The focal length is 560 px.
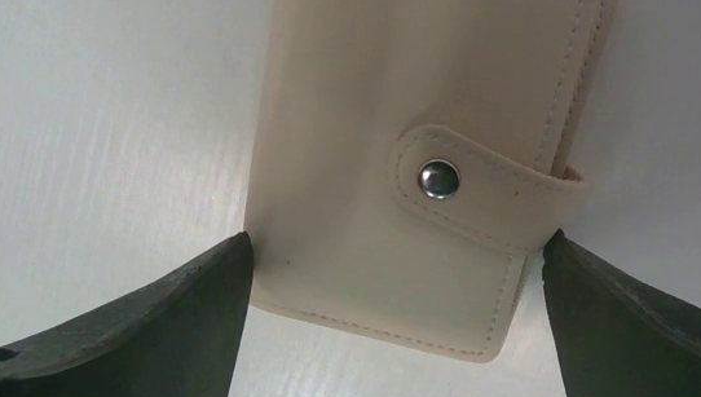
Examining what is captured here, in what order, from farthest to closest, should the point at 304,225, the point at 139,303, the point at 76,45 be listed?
the point at 76,45 → the point at 304,225 → the point at 139,303

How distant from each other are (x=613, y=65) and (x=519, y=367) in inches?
3.55

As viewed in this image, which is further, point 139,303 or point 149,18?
point 149,18

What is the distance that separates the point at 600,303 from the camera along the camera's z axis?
0.102m

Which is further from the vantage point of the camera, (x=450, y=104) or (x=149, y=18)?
(x=149, y=18)

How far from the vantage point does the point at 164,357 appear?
3.78 inches

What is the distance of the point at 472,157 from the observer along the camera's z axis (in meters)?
0.123

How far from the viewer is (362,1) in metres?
0.121

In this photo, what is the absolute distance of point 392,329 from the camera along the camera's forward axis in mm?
148

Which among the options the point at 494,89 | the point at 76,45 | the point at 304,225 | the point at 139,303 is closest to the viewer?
the point at 139,303

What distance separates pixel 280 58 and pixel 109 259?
9.6 centimetres

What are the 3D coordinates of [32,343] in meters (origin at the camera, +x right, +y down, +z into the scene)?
(-0.046, 0.021, 0.085)

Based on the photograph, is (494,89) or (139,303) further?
(494,89)

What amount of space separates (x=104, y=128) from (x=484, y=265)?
117 millimetres

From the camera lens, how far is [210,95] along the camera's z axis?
0.159m

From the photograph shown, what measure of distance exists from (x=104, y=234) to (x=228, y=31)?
0.254 ft

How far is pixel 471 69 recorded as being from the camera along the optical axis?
120mm

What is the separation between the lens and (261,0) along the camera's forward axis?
14.8cm

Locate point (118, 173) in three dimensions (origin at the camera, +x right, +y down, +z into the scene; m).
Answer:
(-0.069, -0.008, 0.174)

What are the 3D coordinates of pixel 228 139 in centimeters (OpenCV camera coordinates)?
(-3.4, -1.7, 16.2)

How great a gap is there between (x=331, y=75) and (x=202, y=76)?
0.158 feet

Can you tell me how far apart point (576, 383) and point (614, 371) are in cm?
2.3

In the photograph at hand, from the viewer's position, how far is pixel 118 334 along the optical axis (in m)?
0.087
